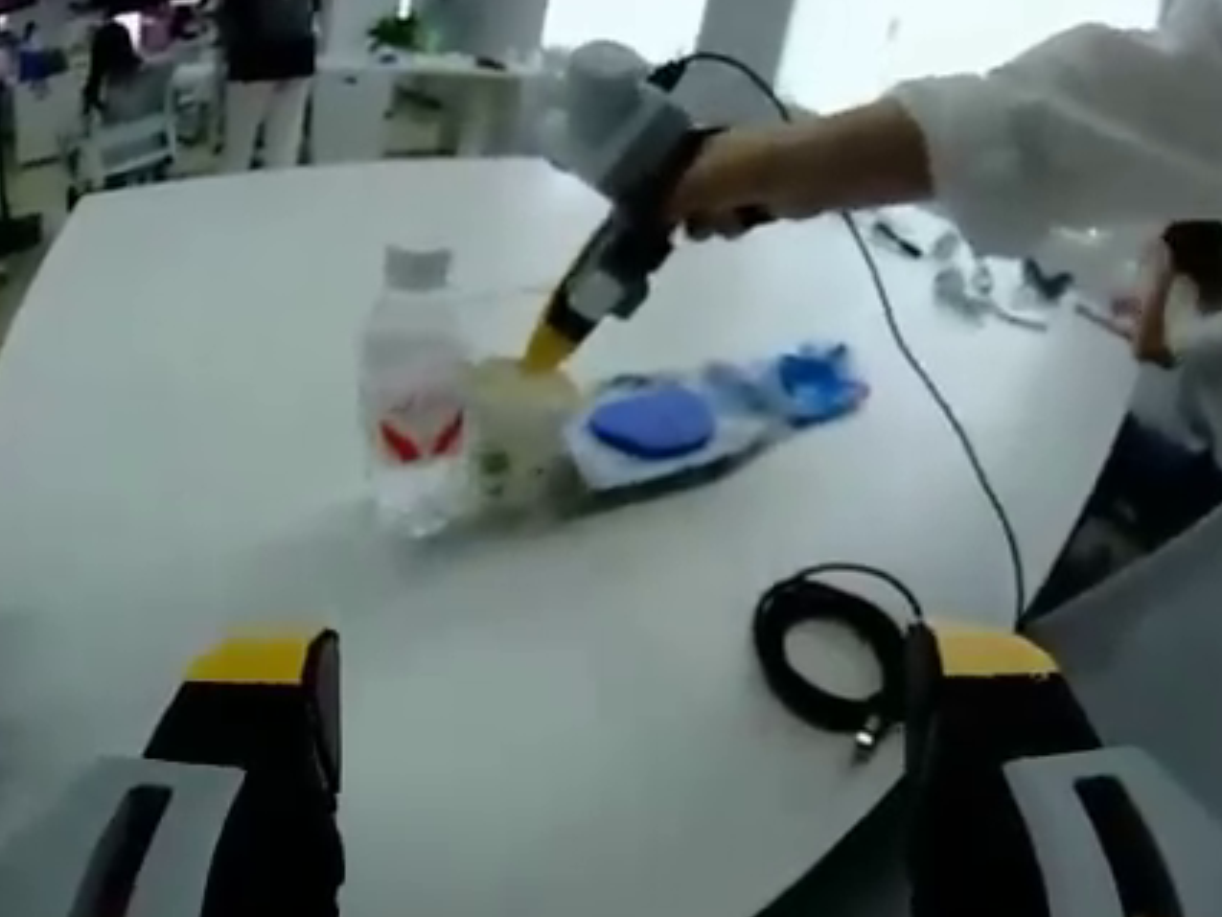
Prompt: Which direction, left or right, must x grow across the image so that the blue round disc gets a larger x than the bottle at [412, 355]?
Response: Right

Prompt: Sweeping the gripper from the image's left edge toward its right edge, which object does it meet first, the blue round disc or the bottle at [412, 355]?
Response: The bottle

